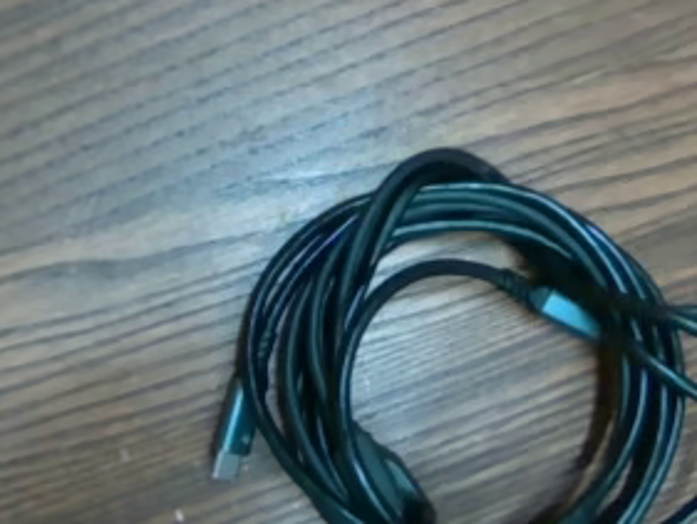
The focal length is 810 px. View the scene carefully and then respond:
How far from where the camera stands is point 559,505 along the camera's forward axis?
0.813 ft

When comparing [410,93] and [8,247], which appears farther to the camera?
[410,93]

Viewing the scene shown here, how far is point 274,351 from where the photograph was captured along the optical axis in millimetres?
237

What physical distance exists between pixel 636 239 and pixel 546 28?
0.251ft

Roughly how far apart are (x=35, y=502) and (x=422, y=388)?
114mm

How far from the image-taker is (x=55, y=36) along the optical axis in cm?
24.3

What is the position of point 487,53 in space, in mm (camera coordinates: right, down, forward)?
(46, -69, 262)

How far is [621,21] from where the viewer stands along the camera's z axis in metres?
0.27

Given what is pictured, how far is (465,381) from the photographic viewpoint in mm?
248

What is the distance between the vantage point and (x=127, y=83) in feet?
0.80

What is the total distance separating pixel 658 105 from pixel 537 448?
122 mm

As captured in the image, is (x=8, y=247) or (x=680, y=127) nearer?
(x=8, y=247)

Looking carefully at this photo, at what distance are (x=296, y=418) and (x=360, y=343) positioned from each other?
3.3 centimetres

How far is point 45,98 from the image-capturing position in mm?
241

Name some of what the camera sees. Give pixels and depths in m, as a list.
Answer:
- coil (460, 388): 0.247 m

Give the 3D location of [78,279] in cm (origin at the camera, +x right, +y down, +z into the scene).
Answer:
(-7.8, 0.5, 23.6)

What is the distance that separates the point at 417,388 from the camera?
246mm
